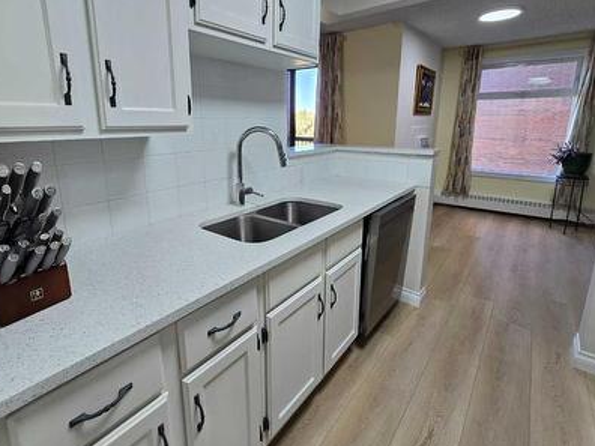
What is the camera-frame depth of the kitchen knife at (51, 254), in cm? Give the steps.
Opposite edges: (56, 241), (44, 269)
Actual span parallel to the image plane ≈ 7.1 cm
Span in pixels = sqrt((56 - 44)^2 + (269 - 241)^2) = 30 px
Focal length ≈ 310 px
Distance from the camera = focal length * actual span / span in pixels = 310 * 7.1 / 30 = 73.4 cm
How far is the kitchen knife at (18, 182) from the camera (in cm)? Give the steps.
Opposite edges: (21, 161), (12, 202)
Actual span parallel to the image plane ≈ 9.1 cm
Span in pixels = sqrt((21 - 12)^2 + (202 - 161)^2) = 42 px
Distance from the camera = focal length * actual span / span in pixels = 310 * 9.1 / 42 = 67.2 cm
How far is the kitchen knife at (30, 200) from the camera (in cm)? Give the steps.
Opposite edges: (39, 186), (25, 216)
Actual span parallel to the image plane ≈ 7.7 cm
Span in pixels = sqrt((39 - 25)^2 + (216 - 186)^2) = 33 px
Distance from the camera = focal length * actual span / span in pixels = 310 * 7.7 / 33 = 72.3 cm
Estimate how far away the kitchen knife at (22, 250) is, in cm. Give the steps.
Opposite edges: (28, 241), (19, 264)
Actual span parallel to the image plane ≈ 5.5 cm
Span in pixels = sqrt((28 - 19)^2 + (264 - 241)^2) = 25 px
Distance from the camera = focal length * actual span / span in pixels = 310 * 5.5 / 25 = 68.2 cm
